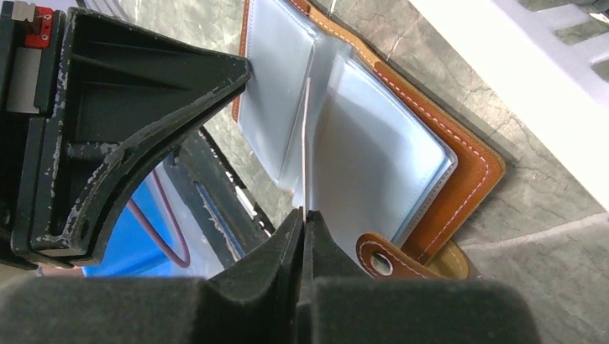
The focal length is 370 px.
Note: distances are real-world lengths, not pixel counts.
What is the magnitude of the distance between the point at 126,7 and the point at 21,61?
0.302m

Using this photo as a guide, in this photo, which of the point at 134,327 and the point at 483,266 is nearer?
the point at 134,327

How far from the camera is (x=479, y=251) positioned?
0.416 feet

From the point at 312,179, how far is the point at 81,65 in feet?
0.362

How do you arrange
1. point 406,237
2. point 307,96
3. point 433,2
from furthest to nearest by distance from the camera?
point 307,96, point 406,237, point 433,2

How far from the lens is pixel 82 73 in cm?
15.7

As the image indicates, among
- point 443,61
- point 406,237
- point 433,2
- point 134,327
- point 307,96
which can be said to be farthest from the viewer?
point 307,96

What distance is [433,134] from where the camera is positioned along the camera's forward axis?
0.118m

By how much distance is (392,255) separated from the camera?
128mm

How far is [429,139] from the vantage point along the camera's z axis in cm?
11.8

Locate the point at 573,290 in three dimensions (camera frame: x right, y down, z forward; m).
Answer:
(0.080, 0.035, 0.104)

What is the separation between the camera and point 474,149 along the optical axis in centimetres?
11.0

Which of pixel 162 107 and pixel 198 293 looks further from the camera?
pixel 162 107

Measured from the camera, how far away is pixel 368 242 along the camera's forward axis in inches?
5.22

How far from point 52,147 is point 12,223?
0.029 metres

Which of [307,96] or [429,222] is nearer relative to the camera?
[429,222]

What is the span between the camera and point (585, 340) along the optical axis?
0.105 metres

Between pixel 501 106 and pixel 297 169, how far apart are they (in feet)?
0.341

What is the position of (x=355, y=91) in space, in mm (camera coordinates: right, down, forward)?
(20, -31, 142)

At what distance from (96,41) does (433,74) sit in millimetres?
146

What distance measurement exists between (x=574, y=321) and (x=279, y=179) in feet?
0.467

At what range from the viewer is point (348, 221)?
162mm

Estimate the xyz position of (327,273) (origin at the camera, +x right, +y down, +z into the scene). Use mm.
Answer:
(5, 23, 81)
